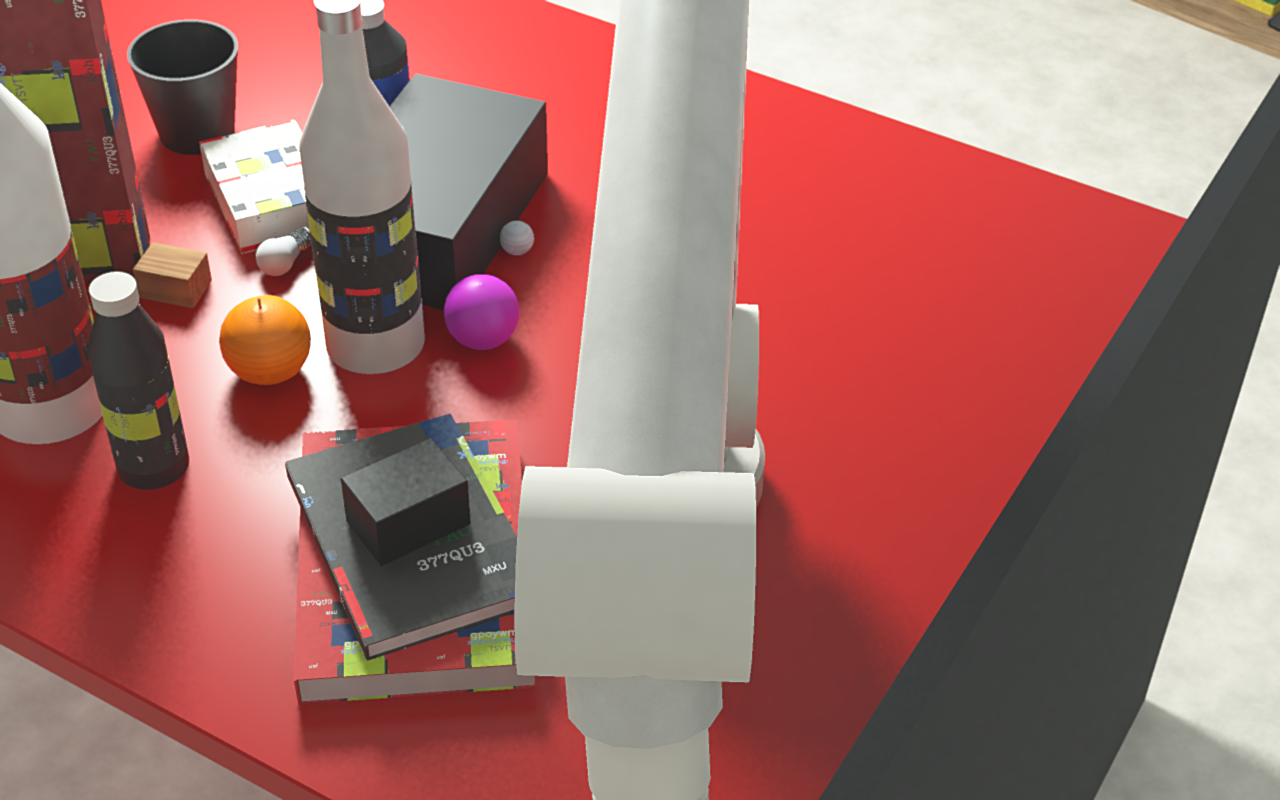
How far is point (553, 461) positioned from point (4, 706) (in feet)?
2.852

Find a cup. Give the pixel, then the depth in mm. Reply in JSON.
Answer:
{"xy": [189, 99], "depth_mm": 1606}

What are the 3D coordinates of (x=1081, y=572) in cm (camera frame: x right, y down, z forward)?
(28.3, 11.1, 124.6)

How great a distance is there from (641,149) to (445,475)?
1.140 feet

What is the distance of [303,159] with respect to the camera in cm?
134.6

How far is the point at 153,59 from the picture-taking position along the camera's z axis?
165.3 cm

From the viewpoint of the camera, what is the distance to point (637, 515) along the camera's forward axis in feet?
2.789

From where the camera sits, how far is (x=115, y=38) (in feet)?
5.856

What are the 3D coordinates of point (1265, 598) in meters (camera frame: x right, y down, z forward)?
(0.678, 0.215, 2.106)

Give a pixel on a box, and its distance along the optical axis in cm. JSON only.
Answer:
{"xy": [258, 182], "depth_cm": 157.2}

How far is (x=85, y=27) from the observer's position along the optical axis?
4.509ft

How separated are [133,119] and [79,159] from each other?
253 mm

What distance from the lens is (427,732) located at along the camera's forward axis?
1.222 metres

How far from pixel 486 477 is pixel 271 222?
0.340 metres

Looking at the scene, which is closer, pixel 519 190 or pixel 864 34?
pixel 519 190

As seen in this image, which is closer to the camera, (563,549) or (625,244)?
(563,549)

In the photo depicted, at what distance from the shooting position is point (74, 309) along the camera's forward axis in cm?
135.2

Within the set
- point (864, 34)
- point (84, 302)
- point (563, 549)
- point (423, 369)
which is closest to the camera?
point (563, 549)

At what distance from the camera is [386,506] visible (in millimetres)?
1248
